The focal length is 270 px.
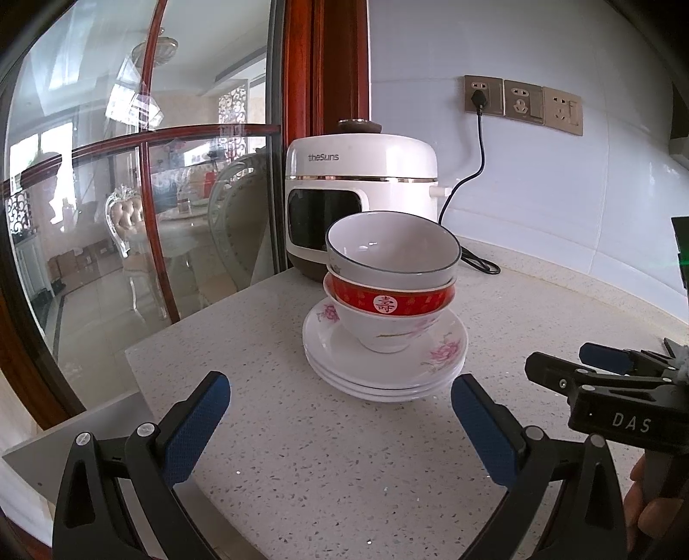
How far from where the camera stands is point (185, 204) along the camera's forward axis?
44.7 centimetres

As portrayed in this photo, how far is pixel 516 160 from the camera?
15.46 inches

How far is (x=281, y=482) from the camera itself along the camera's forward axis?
0.445 feet

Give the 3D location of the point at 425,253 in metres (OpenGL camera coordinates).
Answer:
(0.068, 0.032, -0.210)

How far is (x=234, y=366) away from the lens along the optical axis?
227 mm

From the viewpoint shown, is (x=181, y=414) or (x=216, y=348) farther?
(x=216, y=348)

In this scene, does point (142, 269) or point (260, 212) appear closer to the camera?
point (142, 269)

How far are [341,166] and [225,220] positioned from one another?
363 millimetres

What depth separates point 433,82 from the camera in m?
0.423

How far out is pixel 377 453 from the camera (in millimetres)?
158

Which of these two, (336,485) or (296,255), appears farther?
(296,255)

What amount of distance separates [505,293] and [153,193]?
0.628 metres

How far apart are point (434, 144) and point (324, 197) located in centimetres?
33.9

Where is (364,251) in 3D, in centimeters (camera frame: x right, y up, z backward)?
(1.9, 3.4, -22.1)

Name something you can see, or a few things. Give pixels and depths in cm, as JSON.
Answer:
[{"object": "red-banded bowl", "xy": [387, 299], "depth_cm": 17.1}, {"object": "white dark-rimmed bowl", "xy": [390, 249], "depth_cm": 22.2}, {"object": "white rice cooker", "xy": [361, 189], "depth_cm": 30.1}]

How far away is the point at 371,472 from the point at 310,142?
13.84 inches

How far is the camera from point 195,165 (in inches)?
17.05

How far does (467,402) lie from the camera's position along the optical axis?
3.37 inches
